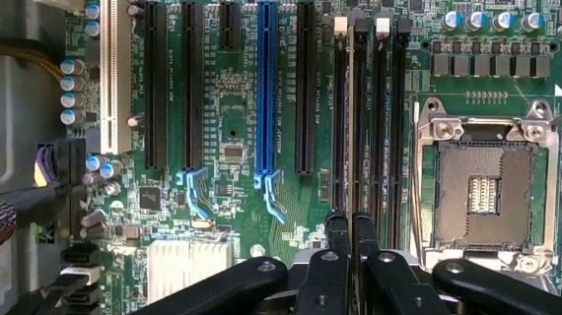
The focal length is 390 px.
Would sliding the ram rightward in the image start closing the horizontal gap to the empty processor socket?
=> Yes.
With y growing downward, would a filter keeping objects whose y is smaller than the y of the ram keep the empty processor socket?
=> No.
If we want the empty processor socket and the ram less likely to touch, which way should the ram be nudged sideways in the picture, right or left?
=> Left.
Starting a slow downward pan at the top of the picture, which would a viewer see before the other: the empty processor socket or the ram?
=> The ram.
